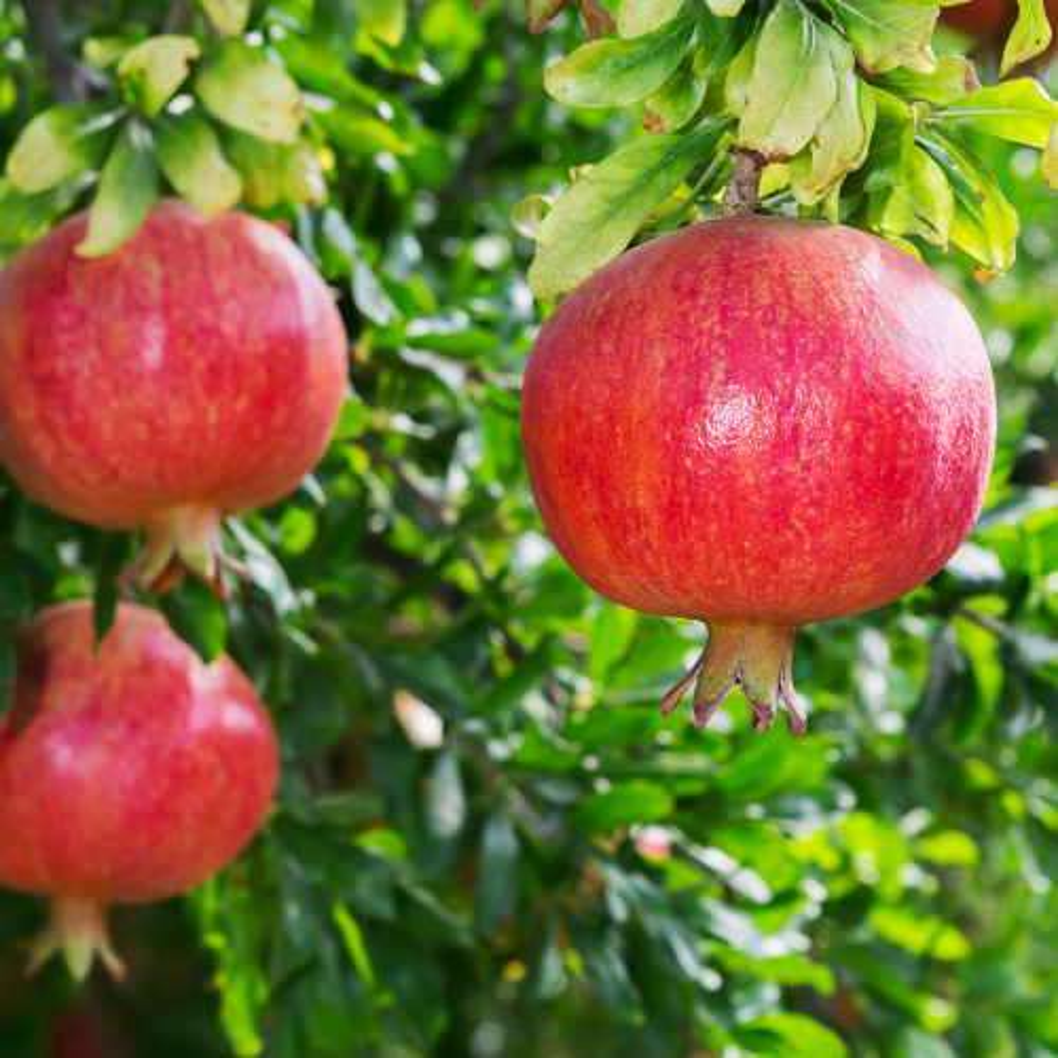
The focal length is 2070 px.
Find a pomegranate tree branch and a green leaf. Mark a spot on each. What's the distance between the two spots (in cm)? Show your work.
Pomegranate tree branch: at (743, 185), depth ≈ 42.9 cm
Green leaf: at (614, 206), depth ≈ 43.1 cm
Difference in the image plane ≈ 2.7 cm
Depth difference = 43.1 − 42.9 = 0.2 cm
Total distance = √(difference in the image plane² + depth difference²) = √(2.7² + 0.2²) = 2.7 cm
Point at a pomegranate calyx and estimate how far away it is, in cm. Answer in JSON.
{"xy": [745, 669], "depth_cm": 42.4}
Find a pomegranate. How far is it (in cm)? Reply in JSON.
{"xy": [760, 436], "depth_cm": 38.9}
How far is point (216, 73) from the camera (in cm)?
50.8
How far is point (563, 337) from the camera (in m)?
0.411
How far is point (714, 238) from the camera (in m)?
0.405
